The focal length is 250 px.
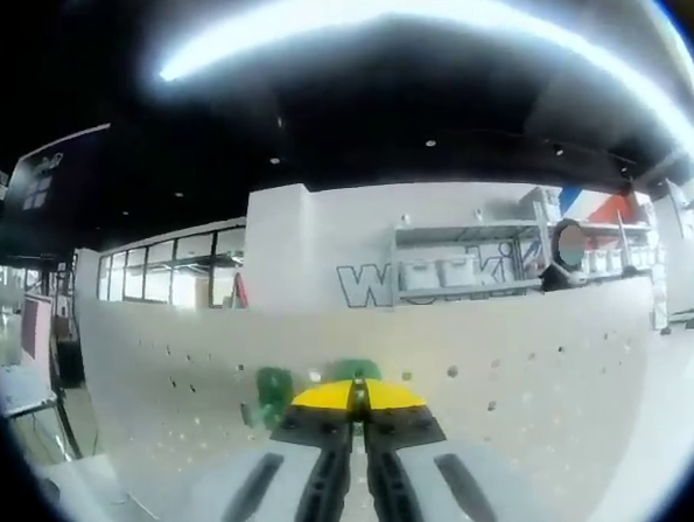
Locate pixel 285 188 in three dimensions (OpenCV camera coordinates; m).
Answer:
(-0.749, -0.874, 2.837)

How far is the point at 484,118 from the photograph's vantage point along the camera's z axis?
1743 mm

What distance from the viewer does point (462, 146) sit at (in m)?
2.155

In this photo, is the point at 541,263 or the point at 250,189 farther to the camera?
the point at 250,189

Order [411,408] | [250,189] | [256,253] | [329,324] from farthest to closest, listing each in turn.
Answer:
[250,189] → [256,253] → [329,324] → [411,408]

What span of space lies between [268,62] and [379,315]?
197.5 cm

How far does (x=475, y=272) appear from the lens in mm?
2398

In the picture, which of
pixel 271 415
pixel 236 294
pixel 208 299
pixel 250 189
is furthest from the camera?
pixel 208 299

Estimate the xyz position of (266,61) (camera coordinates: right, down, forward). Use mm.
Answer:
(-597, -1446, 1284)

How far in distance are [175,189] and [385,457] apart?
3703 mm

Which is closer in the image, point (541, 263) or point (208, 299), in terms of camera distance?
point (541, 263)

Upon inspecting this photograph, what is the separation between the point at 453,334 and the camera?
0.119 metres

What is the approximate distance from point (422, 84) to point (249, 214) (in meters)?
2.375

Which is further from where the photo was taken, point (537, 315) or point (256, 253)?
point (256, 253)

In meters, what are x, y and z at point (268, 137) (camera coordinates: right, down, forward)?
(-0.764, -1.198, 2.100)

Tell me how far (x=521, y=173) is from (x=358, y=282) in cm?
246.0

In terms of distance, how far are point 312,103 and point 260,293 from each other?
196.4 cm

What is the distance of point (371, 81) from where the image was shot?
1.519 meters

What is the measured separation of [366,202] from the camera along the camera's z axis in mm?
2831

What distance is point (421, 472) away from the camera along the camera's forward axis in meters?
0.060

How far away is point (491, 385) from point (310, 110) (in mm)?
2219

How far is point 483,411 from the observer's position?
0.452 feet

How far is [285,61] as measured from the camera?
1308mm
